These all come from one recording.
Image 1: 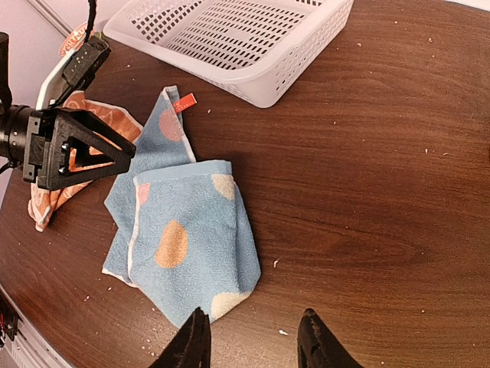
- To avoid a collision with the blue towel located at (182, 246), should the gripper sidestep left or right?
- Right
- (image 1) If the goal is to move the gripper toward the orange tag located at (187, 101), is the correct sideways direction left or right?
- Left
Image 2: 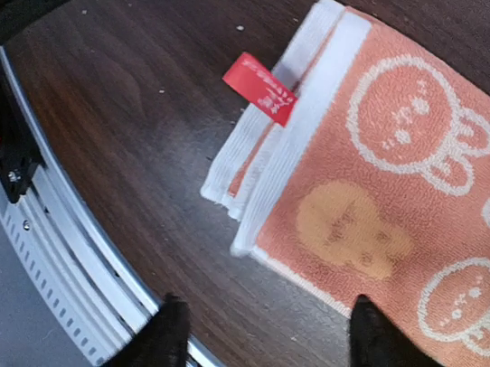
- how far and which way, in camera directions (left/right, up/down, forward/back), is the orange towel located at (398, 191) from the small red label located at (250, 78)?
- 6.5 centimetres to the right / 4.8 centimetres down / 0.2 centimetres forward
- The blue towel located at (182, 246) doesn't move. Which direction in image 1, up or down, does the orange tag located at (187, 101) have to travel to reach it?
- Down
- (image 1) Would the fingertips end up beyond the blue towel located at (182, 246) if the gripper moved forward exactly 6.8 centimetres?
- No
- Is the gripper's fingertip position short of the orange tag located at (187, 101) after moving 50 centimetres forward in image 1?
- No
